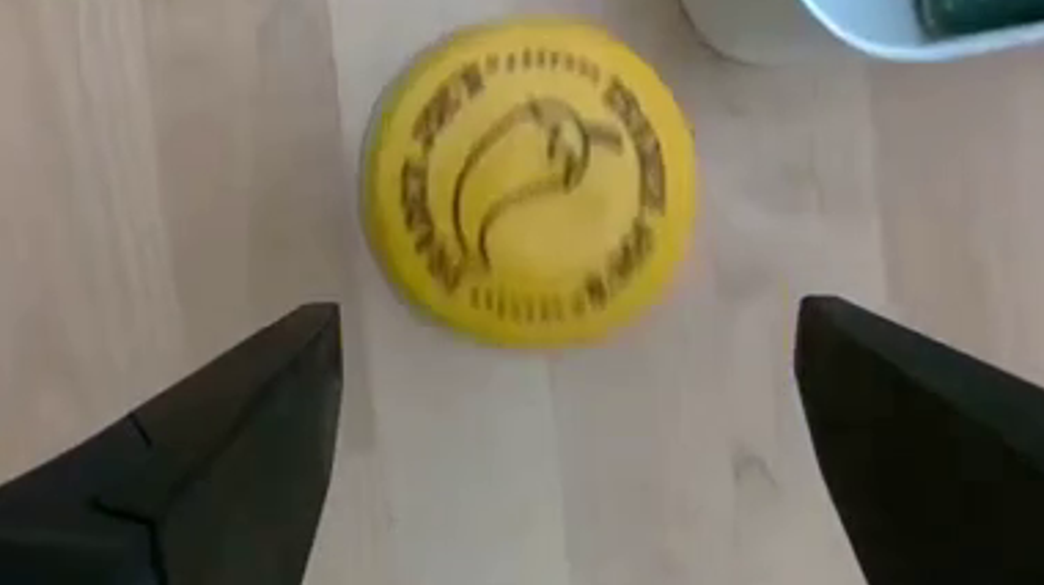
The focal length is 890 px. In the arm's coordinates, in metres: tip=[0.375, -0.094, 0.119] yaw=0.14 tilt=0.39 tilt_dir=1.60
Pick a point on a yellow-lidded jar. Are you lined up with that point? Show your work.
Yellow-lidded jar: at (531, 185)
Where the gripper would land: (552, 322)
Gap right in the picture ≈ -0.003 m
Gap up in the picture ≈ 0.020 m
Picture right, in the arm's axes = (cos(yaw), sin(yaw)) = (cos(0.14), sin(0.14)) = (0.990, 0.140)
Picture up, in the arm's axes = (-sin(yaw), cos(yaw)) = (-0.140, 0.990)
Move = gap right × picture right + gap up × picture up = -0.003 × (0.990, 0.140) + 0.020 × (-0.140, 0.990) = (-0.006, 0.019) m
New position = tip + move = (0.375, -0.094) + (-0.006, 0.019) = (0.369, -0.075) m
Length of the move = √((-0.006)² + 0.019²) = 0.01992 m
Lined up (within 0.02 m)? 0.01992 < 0.02, so yes
